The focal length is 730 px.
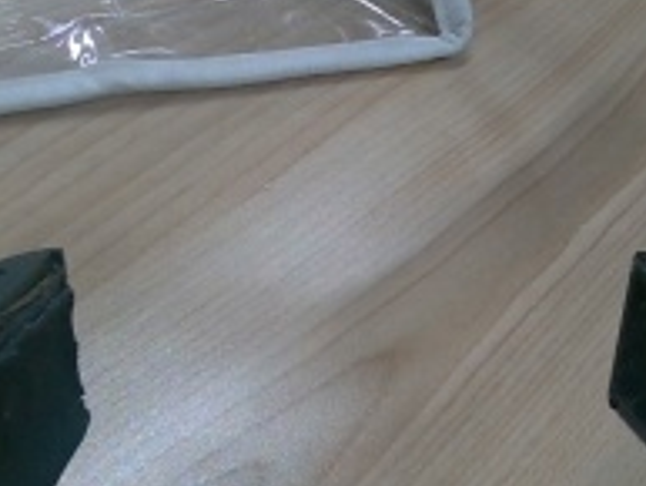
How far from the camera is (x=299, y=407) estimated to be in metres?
0.15

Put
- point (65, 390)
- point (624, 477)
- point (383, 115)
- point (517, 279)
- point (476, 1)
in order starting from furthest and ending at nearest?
point (476, 1)
point (383, 115)
point (517, 279)
point (624, 477)
point (65, 390)

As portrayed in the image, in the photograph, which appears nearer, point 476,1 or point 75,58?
point 75,58

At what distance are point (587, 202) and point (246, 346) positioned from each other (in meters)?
0.11

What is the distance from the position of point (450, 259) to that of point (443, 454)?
0.171 ft

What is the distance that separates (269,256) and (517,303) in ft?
0.20

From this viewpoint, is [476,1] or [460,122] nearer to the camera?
[460,122]

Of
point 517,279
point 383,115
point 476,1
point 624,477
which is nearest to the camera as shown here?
point 624,477

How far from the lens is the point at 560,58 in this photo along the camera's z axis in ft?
0.79

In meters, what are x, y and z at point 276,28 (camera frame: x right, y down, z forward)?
(-0.014, -0.064, 0.225)

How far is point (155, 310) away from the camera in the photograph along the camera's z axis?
16.3cm

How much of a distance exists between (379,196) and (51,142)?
0.09 metres

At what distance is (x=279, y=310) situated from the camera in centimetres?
16.8

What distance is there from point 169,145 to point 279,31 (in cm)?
5.6

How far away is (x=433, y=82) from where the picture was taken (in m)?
0.22

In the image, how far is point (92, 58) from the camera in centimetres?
20.5

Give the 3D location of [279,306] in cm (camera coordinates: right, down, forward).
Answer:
(-1.0, 1.5, 16.9)

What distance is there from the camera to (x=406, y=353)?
0.17m

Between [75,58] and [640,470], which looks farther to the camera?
[75,58]

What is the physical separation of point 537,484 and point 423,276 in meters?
0.06

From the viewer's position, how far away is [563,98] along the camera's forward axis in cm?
22.9

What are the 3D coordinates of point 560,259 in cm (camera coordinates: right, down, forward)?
(6.2, 0.5, 19.1)

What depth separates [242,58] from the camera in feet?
0.69
